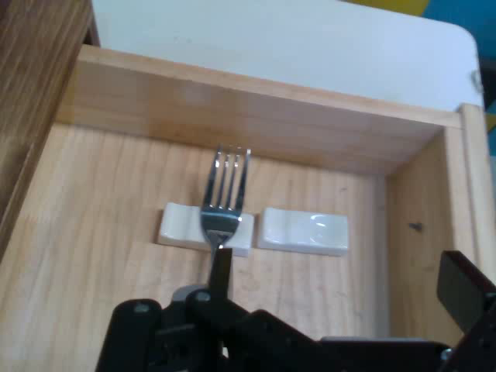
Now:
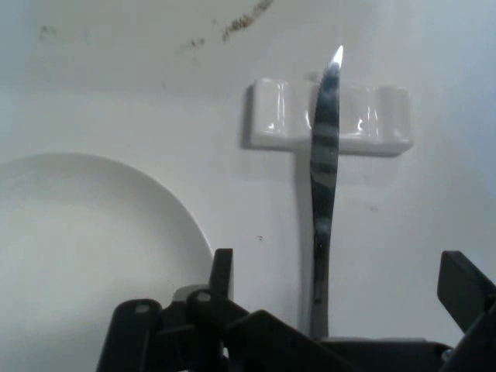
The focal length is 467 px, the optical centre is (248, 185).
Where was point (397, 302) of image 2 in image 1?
out of view
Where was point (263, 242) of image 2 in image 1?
out of view
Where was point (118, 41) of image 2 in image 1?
out of view
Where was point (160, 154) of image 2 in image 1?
out of view
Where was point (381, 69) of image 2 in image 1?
out of view
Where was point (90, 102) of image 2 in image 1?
out of view
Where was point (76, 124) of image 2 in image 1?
out of view
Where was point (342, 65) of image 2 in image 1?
out of view
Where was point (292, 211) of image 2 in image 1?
out of view
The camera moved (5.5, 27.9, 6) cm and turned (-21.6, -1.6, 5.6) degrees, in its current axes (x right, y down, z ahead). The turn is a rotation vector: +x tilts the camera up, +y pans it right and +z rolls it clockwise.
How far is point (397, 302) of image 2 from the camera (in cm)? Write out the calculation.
In image 1: out of view, so can't triangulate
Depth by eye ≈ 30.2 cm
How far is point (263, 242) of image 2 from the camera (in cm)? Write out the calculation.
In image 1: out of view, so can't triangulate
Depth by eye ≈ 30.1 cm
